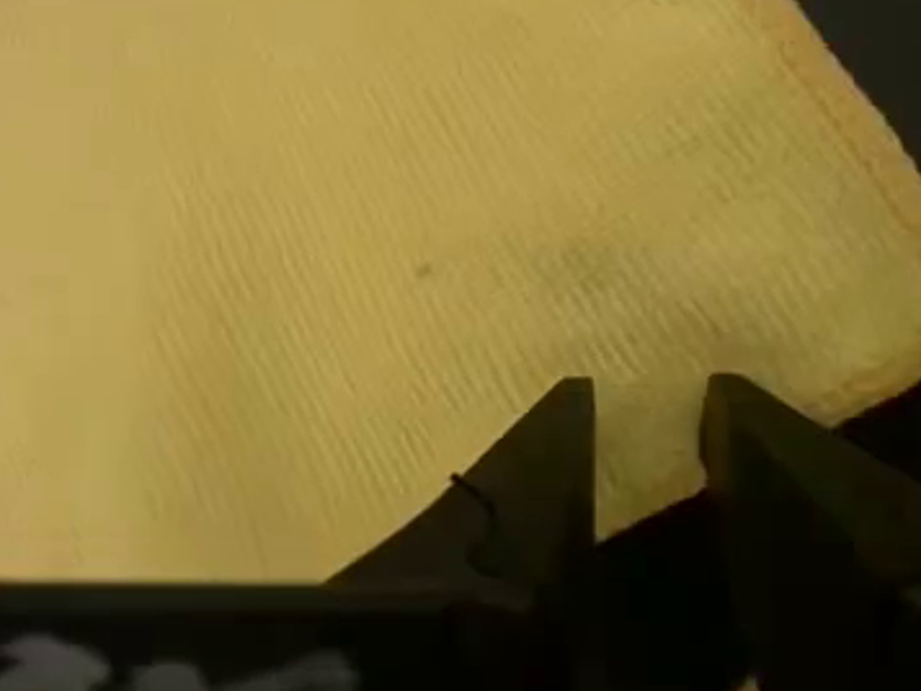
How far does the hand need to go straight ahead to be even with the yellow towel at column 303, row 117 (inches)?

1.3 in

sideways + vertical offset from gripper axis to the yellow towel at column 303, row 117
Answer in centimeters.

left 5.1 cm; up 3.2 cm

